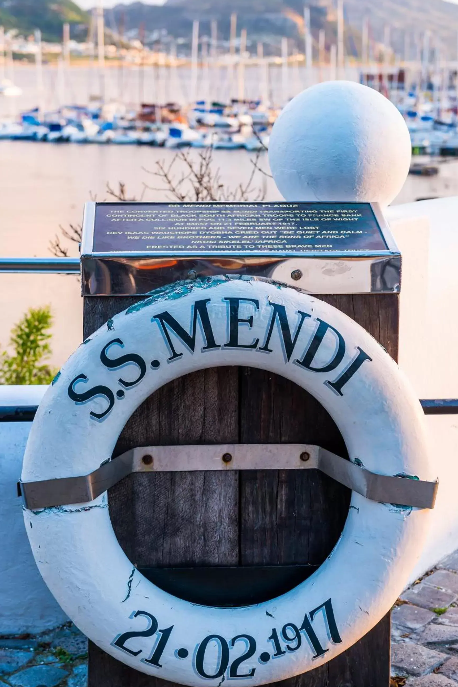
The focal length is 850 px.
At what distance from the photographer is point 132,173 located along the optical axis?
37529 mm

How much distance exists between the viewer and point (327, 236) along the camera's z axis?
2040 millimetres

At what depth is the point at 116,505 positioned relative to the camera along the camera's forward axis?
6.58 feet

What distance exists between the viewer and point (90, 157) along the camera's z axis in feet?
155

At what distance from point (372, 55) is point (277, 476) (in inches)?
3167

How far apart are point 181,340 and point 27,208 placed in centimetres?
2725

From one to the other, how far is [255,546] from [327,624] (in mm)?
265

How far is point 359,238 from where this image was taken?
203 centimetres

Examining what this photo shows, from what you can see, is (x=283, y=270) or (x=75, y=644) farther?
(x=75, y=644)

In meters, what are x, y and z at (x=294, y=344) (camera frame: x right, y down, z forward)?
(0.14, 0.00, 1.84)

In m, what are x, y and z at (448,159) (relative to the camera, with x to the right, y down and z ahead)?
(11.71, -9.81, 45.41)

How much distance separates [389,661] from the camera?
84.0 inches

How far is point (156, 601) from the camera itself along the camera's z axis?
191 cm

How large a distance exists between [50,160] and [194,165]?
15.6 m

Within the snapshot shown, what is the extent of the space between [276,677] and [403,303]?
111 centimetres

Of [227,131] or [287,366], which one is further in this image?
[227,131]

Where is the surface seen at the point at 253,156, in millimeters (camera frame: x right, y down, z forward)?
(1211, -9207, 41982)

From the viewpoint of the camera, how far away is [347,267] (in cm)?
197

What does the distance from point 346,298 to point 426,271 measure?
0.65 metres

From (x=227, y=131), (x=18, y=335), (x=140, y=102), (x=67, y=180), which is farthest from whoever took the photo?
(x=140, y=102)

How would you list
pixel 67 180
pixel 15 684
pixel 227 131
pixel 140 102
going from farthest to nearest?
1. pixel 140 102
2. pixel 227 131
3. pixel 67 180
4. pixel 15 684

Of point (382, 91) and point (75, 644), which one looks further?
point (382, 91)

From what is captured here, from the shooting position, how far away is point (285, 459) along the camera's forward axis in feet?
6.70
